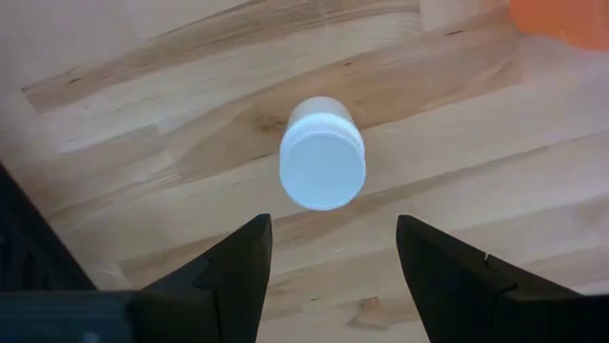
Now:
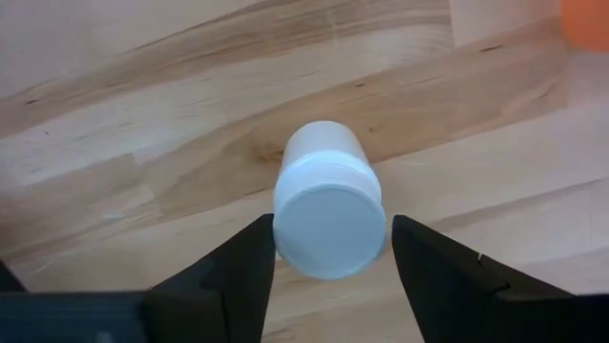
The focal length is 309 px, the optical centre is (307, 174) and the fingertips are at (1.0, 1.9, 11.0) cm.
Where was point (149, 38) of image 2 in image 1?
[172, 26]
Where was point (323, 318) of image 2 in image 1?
[319, 271]
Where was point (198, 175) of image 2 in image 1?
[211, 143]
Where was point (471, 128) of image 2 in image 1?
[441, 100]
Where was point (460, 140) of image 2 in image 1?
[431, 111]
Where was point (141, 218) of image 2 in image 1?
[164, 181]
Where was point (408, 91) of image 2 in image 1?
[387, 69]
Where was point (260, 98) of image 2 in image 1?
[264, 76]
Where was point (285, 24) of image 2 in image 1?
[285, 13]
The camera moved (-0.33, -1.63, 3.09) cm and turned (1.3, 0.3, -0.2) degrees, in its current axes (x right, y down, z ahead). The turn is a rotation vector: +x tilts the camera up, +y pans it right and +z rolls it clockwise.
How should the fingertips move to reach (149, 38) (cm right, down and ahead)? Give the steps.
In image 1: (172, 26)
Lens distortion: small
With the camera's turn undone = (172, 26) rotated by (-1.3, -0.3, 0.2) degrees = (172, 34)
Parallax in x = 172 - 149 = 23 px
Pixels from centre = 172 - 307 = -135 px
Depth = (focal length * move right - pixels from centre * move ahead) / parallax = (309 * (-0.33) - (-135) * 3.09) / 23 = (-101.97 - (-417.15)) / 23 = 315.18 / 23 = 13.7 cm
Right of the camera = (x - centre x) * depth / focal length = (149 - 307) * 13.7 / 309 = -7.0 cm
Down from the camera = (y - centre y) * depth / focal length = (38 - 174) * 13.7 / 309 = -6.0 cm
Offset = (right, down, depth) - fingertips = (-7.0, -6.0, 13.7) - (1.0, 1.9, 11.0) = (-8.0, -7.9, 2.7) cm
Would closing now pinch that exact spot? no
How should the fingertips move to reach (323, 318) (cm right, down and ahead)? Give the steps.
In image 1: (319, 271)
Lens distortion: small
With the camera's turn undone = (319, 271) rotated by (-1.3, -0.3, 0.2) degrees = (317, 279)
Parallax in y = 279 - 318 = -39 px
Pixels from centre = 279 - 174 = 105 px
Depth = (focal length * move down - pixels from centre * move ahead) / parallax = (309 * (-1.63) - 105 * 3.09) / (-39) = (-503.67 - 324.45) / (-39) = -828.12 / (-39) = 21.2 cm
Right of the camera = (x - centre x) * depth / focal length = (323 - 307) * 21.2 / 309 = 1.1 cm
Down from the camera = (y - centre y) * depth / focal length = (318 - 174) * 21.2 / 309 = 9.9 cm
Offset = (right, down, depth) - fingertips = (1.1, 9.9, 21.2) - (1.0, 1.9, 11.0) = (0.1, 8.0, 10.2) cm
Would closing now pinch that exact spot? no
